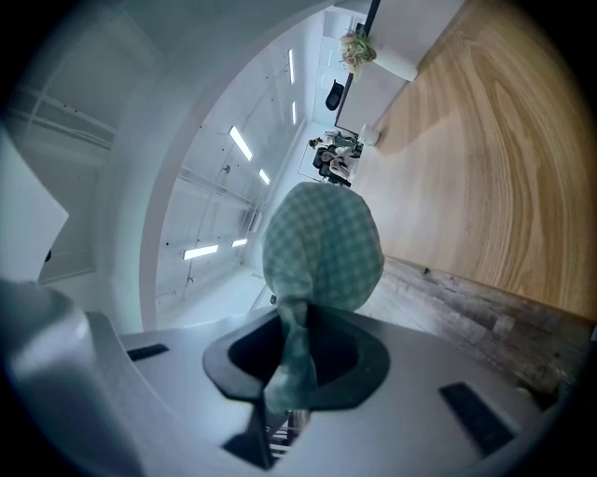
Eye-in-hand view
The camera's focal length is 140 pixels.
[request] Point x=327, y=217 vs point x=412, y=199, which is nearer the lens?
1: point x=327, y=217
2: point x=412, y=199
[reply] 1
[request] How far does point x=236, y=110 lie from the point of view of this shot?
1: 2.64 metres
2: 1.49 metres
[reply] 1
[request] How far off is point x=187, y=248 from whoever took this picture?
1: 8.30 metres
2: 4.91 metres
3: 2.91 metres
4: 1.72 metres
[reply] 3
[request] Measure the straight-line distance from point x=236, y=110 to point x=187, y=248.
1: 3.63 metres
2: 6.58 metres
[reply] 1
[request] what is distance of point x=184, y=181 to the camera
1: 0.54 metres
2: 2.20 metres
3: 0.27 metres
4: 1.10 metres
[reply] 2
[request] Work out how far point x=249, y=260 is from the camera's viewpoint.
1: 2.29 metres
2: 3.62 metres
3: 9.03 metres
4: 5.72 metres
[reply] 4
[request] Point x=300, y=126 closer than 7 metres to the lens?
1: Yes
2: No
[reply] 1
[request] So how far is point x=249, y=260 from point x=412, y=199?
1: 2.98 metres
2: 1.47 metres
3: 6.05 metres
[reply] 3
